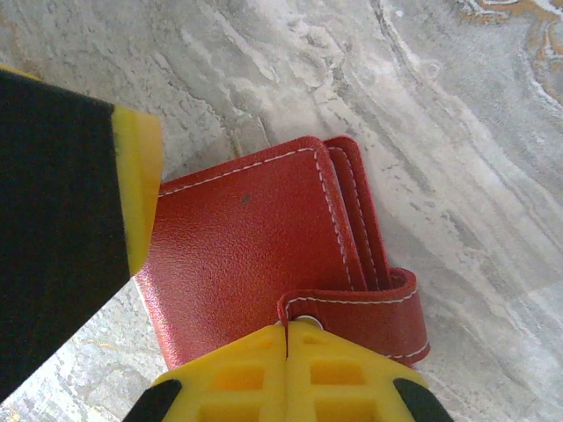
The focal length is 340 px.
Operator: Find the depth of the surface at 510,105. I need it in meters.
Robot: The surface at 510,105 sits 0.087 meters from the camera.
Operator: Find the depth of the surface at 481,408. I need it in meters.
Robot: The surface at 481,408 sits 0.105 meters from the camera.
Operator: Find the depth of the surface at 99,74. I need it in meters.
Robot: The surface at 99,74 sits 0.115 meters from the camera.
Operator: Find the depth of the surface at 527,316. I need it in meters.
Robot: The surface at 527,316 sits 0.096 meters from the camera.
